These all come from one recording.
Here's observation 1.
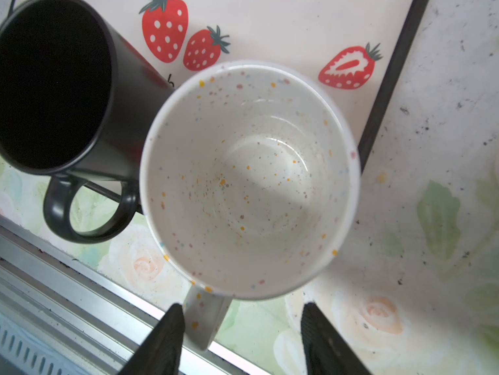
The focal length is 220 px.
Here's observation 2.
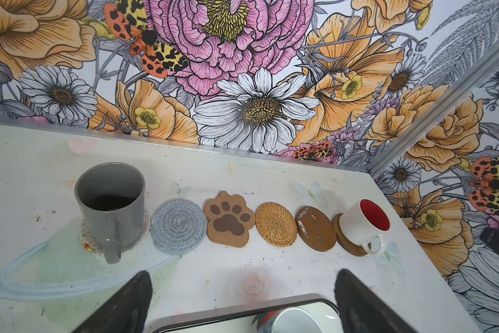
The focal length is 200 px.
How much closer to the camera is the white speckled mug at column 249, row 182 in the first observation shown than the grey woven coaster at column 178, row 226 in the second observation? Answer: 22.9 centimeters
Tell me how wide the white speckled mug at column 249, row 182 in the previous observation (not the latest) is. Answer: 8.7 centimeters
